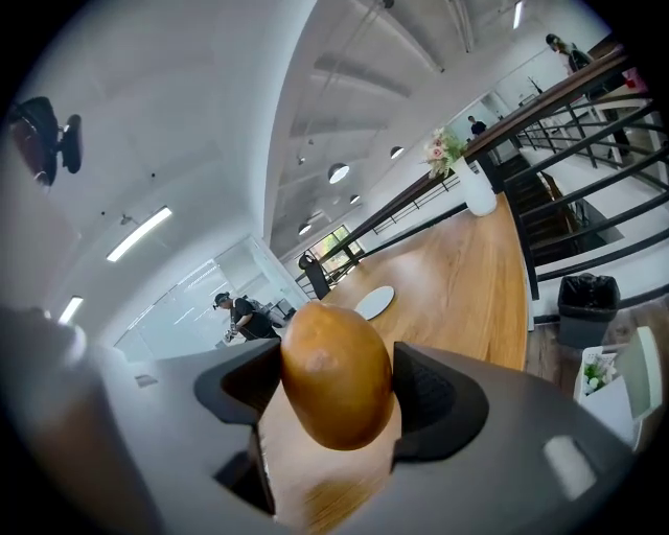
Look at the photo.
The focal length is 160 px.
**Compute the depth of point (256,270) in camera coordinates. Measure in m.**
approximately 3.4 metres

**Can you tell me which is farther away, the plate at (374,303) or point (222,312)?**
point (222,312)

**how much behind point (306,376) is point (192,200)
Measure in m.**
approximately 2.3 metres

